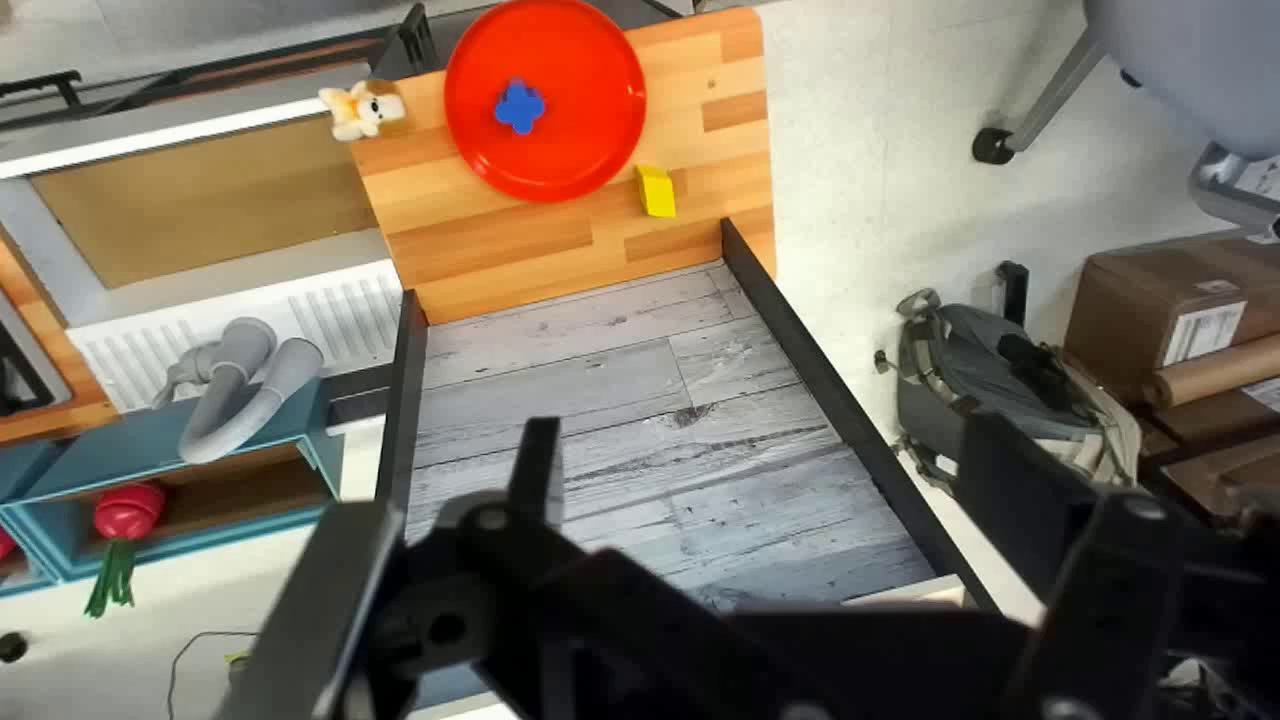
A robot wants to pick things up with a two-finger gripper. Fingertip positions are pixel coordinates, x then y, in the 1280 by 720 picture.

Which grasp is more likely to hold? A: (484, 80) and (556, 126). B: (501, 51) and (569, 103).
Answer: A

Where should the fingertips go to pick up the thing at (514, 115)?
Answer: [[492, 84], [546, 123]]

